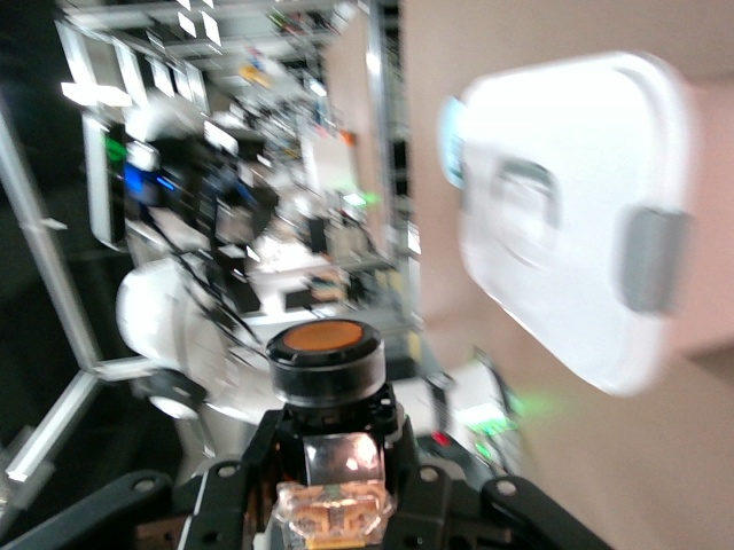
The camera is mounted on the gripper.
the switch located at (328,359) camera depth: 5.1 inches
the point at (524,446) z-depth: 33.4 inches
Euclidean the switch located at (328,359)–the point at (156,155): 10.0 inches
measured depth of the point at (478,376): 37.3 inches
